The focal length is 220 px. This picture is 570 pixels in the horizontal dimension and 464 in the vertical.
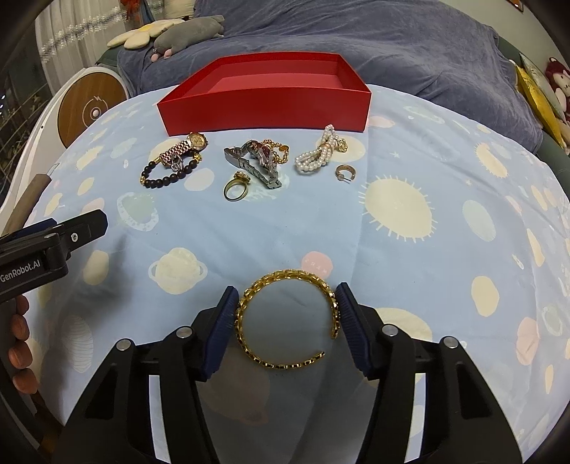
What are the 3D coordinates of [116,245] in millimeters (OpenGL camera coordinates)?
(-144, -11, -148)

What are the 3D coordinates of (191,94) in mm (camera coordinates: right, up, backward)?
(-142, 209, -265)

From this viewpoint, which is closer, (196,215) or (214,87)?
(196,215)

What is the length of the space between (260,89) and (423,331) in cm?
24.5

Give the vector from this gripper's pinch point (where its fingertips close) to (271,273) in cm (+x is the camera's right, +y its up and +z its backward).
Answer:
(-0.9, 1.1, -0.3)

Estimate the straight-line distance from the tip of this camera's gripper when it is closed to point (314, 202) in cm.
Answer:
7.1

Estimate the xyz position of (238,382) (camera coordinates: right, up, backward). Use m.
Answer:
(-0.025, -0.081, -0.097)

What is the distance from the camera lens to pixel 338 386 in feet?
0.31

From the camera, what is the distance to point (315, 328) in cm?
11.3

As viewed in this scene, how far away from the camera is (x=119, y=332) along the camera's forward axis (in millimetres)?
108

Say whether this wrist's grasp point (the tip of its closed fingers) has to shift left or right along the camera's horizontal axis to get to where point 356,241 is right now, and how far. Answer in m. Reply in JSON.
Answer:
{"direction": "right", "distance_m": 0.047}

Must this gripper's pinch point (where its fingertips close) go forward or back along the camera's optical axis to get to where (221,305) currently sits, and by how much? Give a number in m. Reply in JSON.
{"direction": "back", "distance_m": 0.032}

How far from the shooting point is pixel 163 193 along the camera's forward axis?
7.02 inches

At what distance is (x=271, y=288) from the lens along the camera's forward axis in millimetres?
128

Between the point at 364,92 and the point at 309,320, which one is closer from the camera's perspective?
the point at 309,320

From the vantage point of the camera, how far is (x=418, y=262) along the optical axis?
0.13m

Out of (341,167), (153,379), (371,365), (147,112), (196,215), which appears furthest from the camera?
(147,112)

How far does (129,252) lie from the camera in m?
0.14

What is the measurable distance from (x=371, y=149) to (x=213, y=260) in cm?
18.1

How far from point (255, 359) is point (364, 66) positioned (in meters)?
0.88

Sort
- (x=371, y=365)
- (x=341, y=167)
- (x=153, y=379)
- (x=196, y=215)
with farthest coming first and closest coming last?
(x=341, y=167)
(x=196, y=215)
(x=153, y=379)
(x=371, y=365)

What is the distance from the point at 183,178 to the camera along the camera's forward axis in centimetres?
18.8

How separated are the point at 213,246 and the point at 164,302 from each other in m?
0.05

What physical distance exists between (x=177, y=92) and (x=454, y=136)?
39.6 cm

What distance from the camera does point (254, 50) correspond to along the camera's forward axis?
0.65 m

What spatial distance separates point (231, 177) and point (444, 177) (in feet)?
0.69

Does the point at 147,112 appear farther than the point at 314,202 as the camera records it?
Yes
